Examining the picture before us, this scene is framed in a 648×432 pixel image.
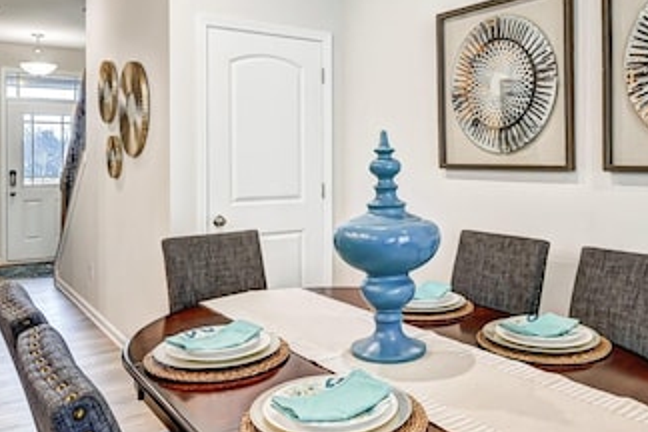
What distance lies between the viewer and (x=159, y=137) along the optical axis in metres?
3.65

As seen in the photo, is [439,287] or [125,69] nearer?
[439,287]

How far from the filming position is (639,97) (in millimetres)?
2247

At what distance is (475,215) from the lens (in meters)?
3.08

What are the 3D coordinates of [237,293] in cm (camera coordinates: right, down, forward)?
(-34, 30, 271)

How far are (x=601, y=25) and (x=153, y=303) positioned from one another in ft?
9.27

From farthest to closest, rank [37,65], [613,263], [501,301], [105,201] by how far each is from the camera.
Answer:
[37,65]
[105,201]
[501,301]
[613,263]

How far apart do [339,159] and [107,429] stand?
3.08m

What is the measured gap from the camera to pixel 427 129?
3.33 m

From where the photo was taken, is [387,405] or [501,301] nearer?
[387,405]

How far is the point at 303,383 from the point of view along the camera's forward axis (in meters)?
1.48

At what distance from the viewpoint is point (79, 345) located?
15.0 feet

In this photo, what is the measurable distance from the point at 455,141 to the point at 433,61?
0.45m

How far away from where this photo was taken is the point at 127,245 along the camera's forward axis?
435 cm

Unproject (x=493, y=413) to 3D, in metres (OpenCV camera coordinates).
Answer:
(0.36, 0.41, 1.38)

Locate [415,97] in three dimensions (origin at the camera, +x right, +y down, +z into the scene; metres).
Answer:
(0.49, -0.64, 3.38)

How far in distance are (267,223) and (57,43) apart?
5.13 metres

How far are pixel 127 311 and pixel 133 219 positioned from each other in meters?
0.62

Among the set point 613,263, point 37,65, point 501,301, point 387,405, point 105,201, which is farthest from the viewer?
point 37,65

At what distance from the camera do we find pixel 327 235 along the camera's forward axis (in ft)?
13.2

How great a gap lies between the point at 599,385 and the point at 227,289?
1.56m

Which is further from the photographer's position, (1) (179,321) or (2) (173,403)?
(1) (179,321)

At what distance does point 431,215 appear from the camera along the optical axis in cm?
335
